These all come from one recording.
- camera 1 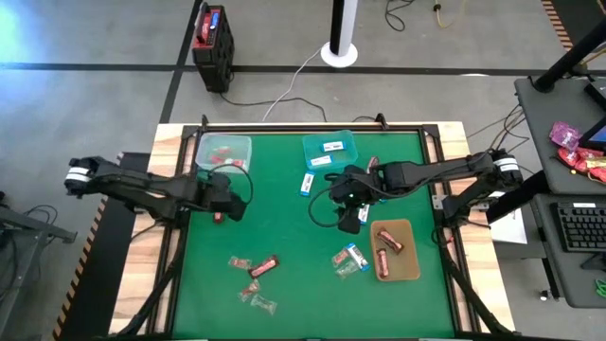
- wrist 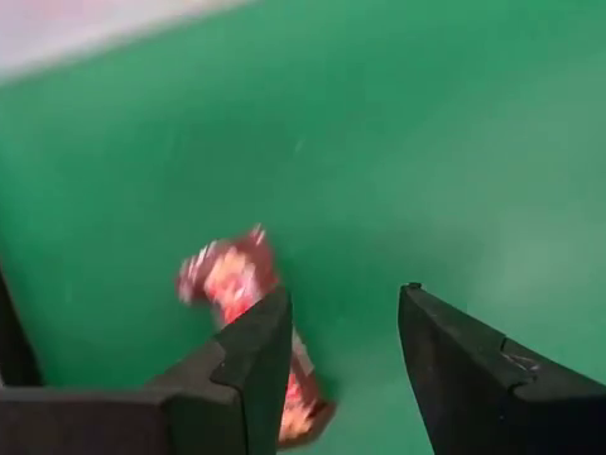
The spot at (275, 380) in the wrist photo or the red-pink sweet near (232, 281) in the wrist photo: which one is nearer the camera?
the spot at (275, 380) in the wrist photo
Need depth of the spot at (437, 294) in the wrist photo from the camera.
7.2 inches
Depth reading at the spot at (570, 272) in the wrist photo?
7.1 inches
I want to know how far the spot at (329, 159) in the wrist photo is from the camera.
7.3 inches
